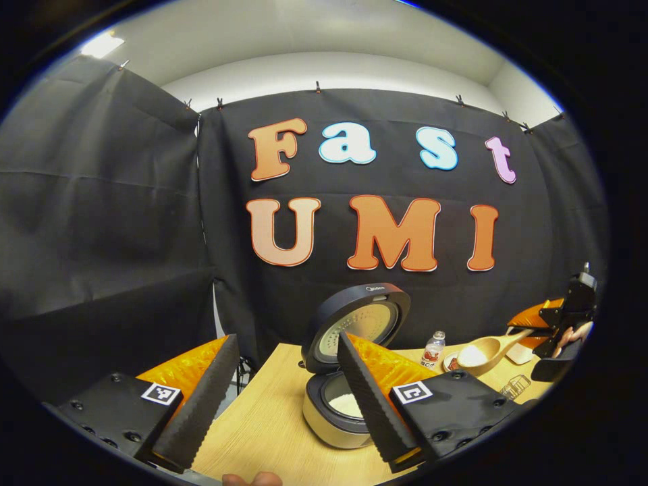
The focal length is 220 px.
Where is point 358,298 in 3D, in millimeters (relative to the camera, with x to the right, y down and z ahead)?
(59, 101, 337)

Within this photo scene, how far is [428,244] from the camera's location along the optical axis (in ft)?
2.51

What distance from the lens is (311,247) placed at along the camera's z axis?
0.84 metres

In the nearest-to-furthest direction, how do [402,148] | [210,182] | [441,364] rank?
[441,364]
[402,148]
[210,182]

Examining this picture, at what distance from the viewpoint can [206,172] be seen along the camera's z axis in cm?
86.9

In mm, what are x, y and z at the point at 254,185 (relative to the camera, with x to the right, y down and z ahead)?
(-288, -280, 858)

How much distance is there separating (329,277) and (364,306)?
0.49 meters

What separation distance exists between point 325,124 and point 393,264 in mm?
714

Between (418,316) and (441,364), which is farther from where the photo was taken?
(418,316)

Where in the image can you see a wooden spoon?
(489, 349)

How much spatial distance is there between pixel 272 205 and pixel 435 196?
0.66 m

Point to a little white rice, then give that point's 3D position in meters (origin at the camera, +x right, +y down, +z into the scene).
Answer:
(346, 405), at (0.079, 0.434, 0.375)

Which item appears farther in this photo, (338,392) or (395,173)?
(395,173)

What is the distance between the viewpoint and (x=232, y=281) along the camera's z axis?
3.108 ft

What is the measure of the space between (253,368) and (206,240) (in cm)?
89.5

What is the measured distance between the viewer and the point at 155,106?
0.52 metres

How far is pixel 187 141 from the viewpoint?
0.78 metres

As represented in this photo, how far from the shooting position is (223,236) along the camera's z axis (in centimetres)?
91.1

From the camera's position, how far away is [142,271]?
514mm
